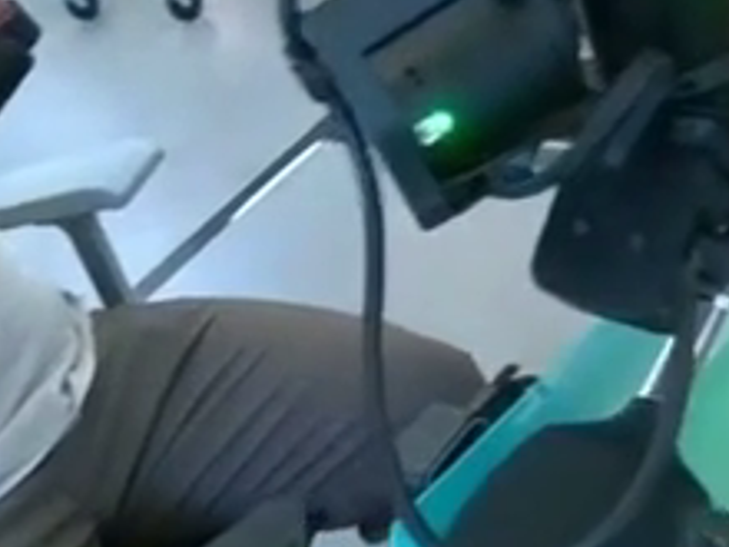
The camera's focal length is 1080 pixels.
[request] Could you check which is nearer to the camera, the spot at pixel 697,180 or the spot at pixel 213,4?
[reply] For the spot at pixel 697,180 versus the spot at pixel 213,4, closer to the camera is the spot at pixel 697,180.
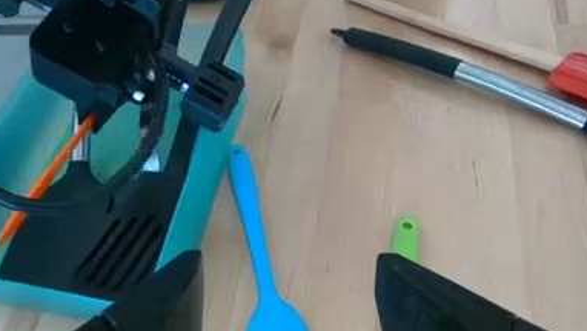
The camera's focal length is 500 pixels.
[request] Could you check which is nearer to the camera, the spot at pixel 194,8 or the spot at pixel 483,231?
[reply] For the spot at pixel 194,8 versus the spot at pixel 483,231, closer to the camera is the spot at pixel 483,231.
